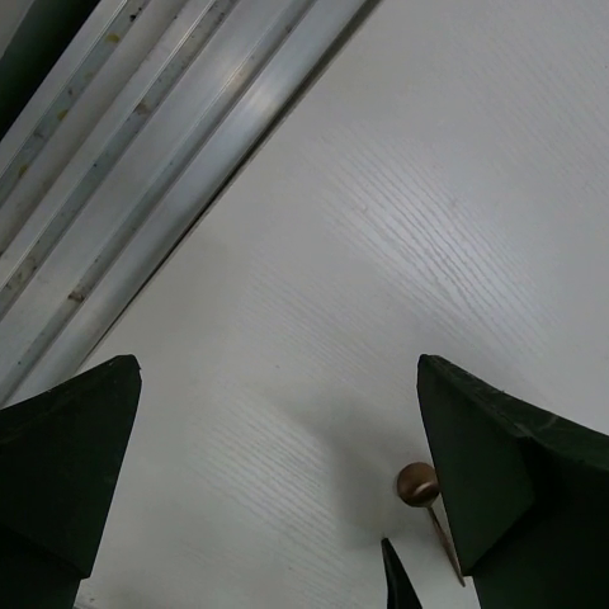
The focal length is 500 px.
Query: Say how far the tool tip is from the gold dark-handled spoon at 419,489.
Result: roughly 23.1 centimetres
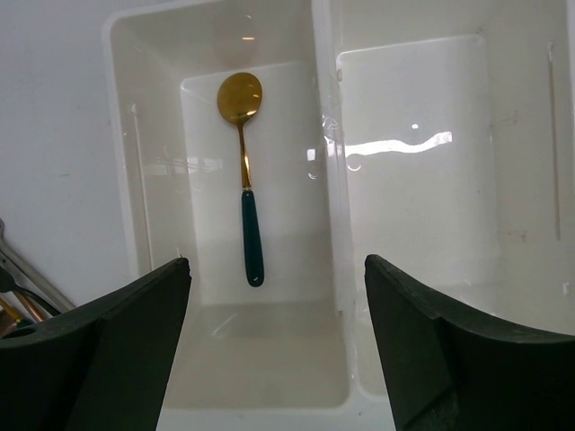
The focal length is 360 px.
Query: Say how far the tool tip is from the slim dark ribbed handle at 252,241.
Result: roughly 16.2 centimetres
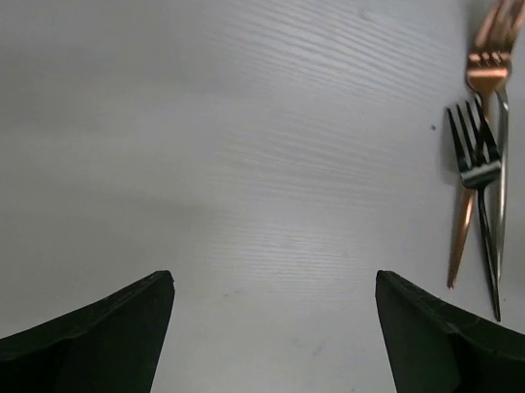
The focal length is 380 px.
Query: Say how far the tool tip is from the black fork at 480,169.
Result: roughly 18.9 centimetres
